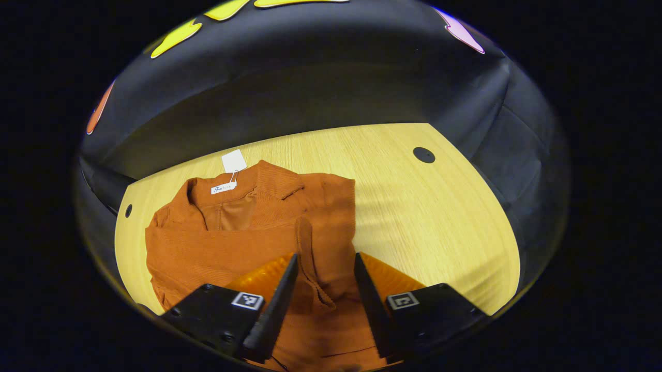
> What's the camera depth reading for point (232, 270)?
I'd say 16.8 centimeters.
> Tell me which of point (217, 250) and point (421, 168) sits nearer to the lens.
Looks like point (217, 250).
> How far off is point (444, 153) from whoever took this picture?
Roughly 32.5 centimeters from the viewpoint.
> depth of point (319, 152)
Roughly 31.8 centimeters.
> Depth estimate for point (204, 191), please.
Roughly 25.1 centimeters.
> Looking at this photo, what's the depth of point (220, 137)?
Roughly 28.3 centimeters from the viewpoint.
